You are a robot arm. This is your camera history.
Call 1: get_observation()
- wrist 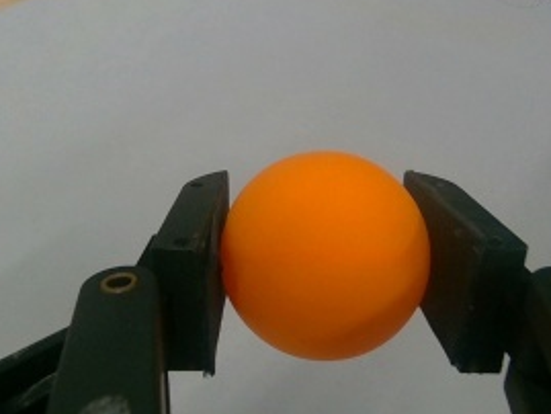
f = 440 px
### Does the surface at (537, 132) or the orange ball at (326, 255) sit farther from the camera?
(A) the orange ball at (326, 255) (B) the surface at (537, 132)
B

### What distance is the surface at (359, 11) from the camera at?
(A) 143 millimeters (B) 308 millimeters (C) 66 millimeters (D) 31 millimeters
B

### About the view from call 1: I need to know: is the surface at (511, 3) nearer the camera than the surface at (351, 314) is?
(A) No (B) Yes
A

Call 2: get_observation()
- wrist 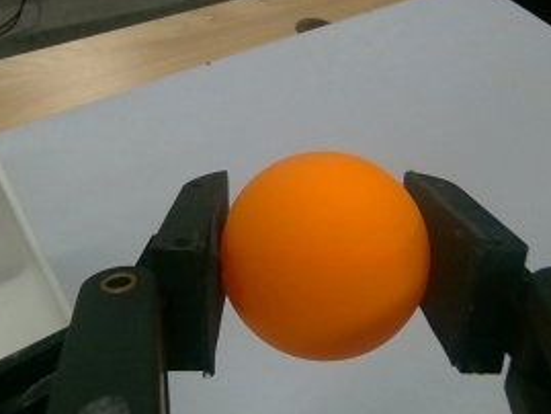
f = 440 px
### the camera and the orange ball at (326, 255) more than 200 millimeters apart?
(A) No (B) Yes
A

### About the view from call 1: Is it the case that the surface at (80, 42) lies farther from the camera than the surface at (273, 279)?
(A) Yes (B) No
A

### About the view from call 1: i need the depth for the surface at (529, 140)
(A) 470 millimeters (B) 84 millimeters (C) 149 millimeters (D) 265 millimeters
D

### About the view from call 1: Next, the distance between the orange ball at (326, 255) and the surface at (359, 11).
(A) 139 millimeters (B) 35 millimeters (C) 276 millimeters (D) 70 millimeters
C

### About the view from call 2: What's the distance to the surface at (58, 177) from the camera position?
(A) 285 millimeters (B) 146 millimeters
A

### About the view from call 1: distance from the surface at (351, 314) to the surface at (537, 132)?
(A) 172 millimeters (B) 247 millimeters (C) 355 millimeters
B

